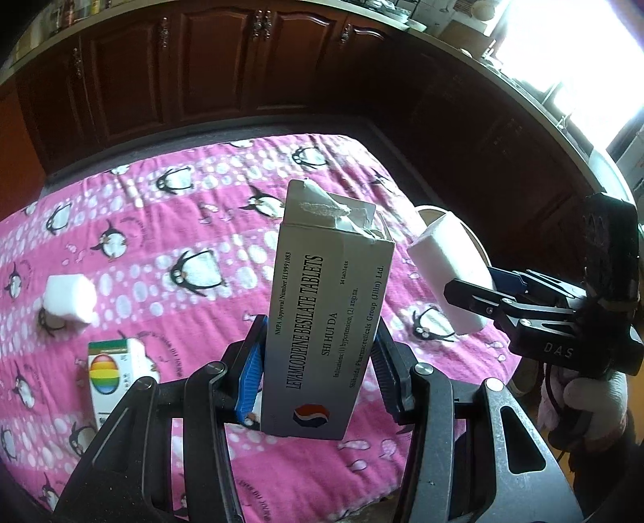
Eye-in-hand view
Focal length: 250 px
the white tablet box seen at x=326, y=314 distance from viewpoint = 3.9 inches
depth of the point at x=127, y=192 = 9.4 inches
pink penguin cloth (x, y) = x=193, y=209
